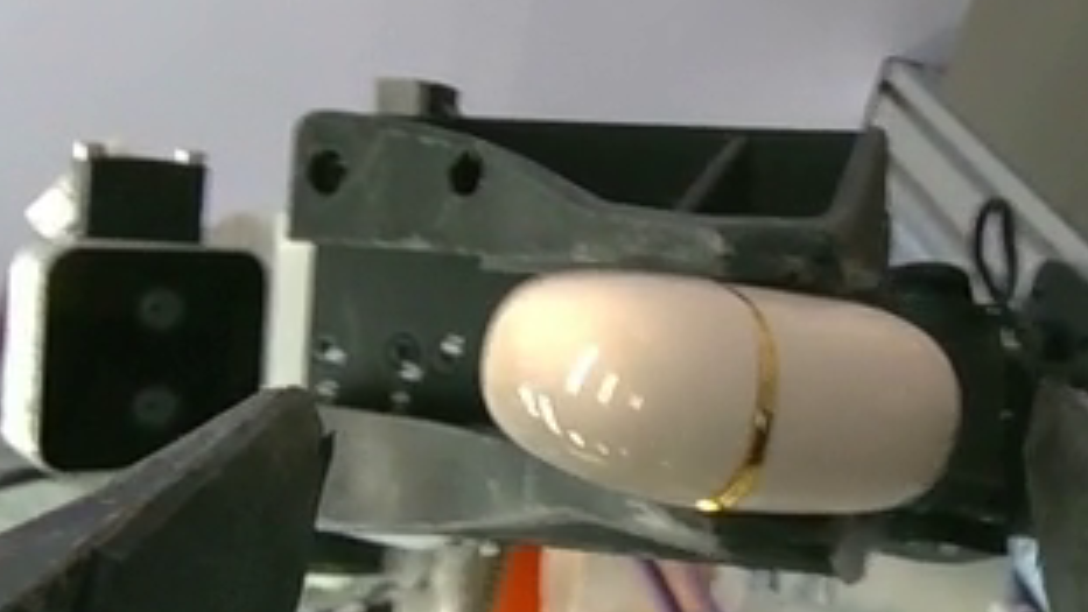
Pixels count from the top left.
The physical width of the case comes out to 2.2cm.
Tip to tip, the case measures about 5.1cm.
